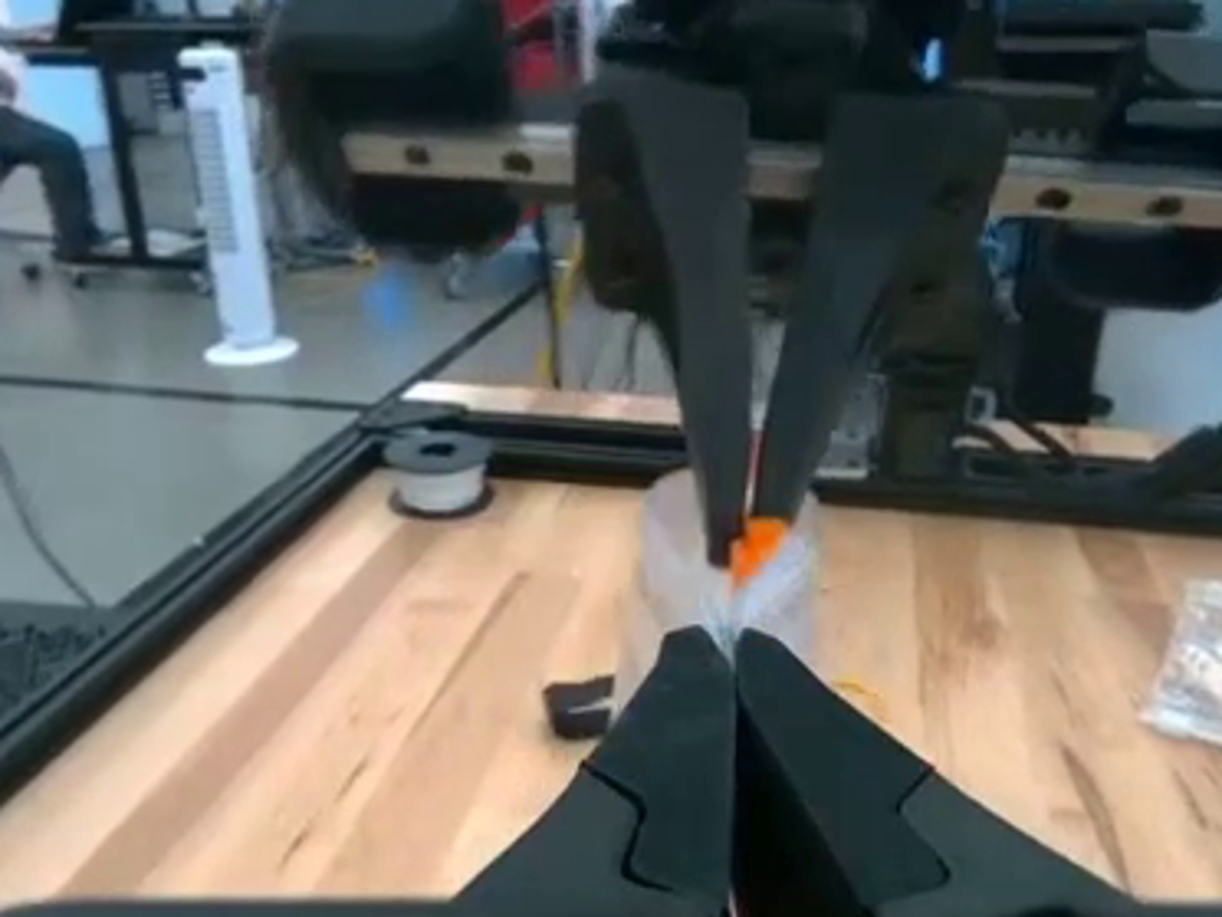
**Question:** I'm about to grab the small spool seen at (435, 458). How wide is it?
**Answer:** Somewhere near 5 cm.

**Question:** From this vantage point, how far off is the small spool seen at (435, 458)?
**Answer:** Its depth is about 68 cm.

